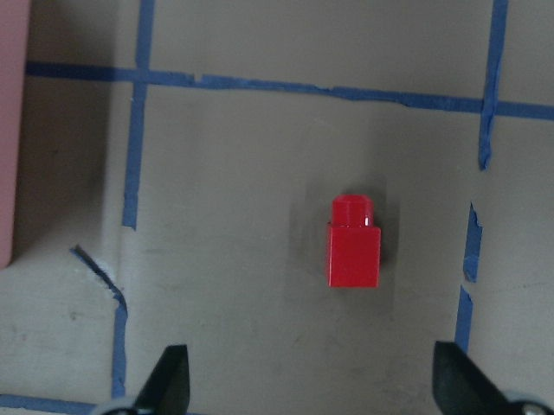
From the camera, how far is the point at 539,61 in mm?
268 millimetres
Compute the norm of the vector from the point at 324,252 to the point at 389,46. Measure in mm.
146 millimetres
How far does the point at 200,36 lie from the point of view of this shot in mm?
272 millimetres
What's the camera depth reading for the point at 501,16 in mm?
267 millimetres
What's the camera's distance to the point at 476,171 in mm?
274 millimetres
